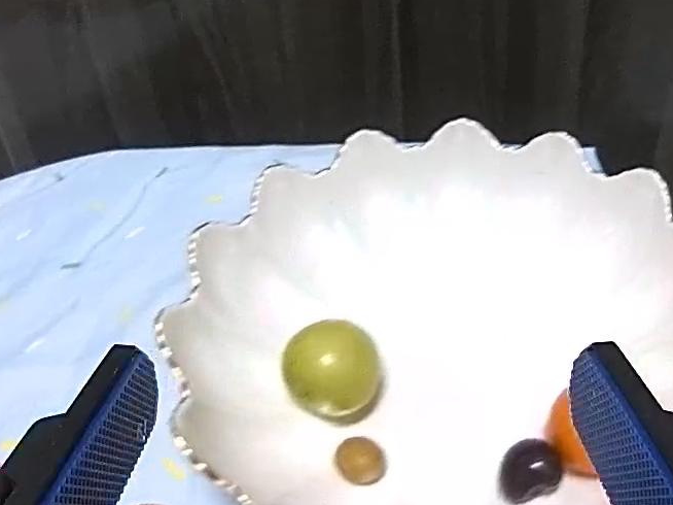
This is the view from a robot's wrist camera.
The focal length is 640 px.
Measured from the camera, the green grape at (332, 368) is 0.28m away.
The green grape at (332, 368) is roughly 0.05m across.
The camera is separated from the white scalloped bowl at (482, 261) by 0.38m.
